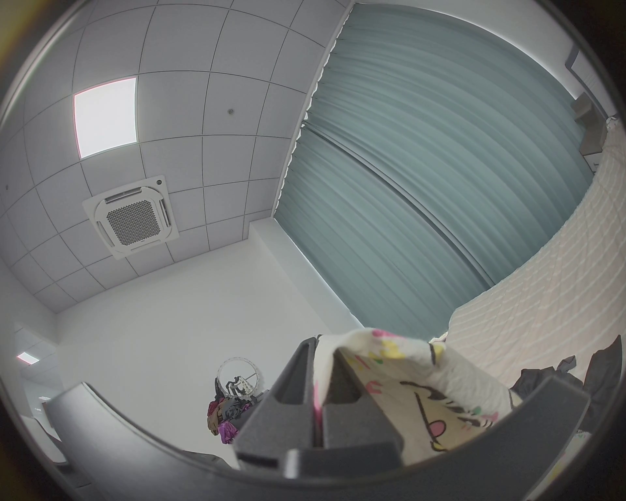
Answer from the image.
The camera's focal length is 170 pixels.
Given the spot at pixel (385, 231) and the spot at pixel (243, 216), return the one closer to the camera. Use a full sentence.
Between the spot at pixel (243, 216) and the spot at pixel (385, 231), the nearer to the camera turns out to be the spot at pixel (385, 231).
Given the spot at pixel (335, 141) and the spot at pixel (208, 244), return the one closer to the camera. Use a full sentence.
Between the spot at pixel (208, 244) and the spot at pixel (335, 141), the nearer to the camera turns out to be the spot at pixel (335, 141).
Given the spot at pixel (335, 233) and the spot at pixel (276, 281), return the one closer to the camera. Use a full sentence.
Between the spot at pixel (276, 281) and the spot at pixel (335, 233), the nearer to the camera turns out to be the spot at pixel (335, 233).
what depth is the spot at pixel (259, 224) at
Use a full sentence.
The estimated depth of the spot at pixel (259, 224) from the camera is 2.73 m.
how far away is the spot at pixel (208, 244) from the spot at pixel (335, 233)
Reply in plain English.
Straight-line distance, the spot at pixel (335, 233) to the spot at pixel (208, 244): 1.96 m.
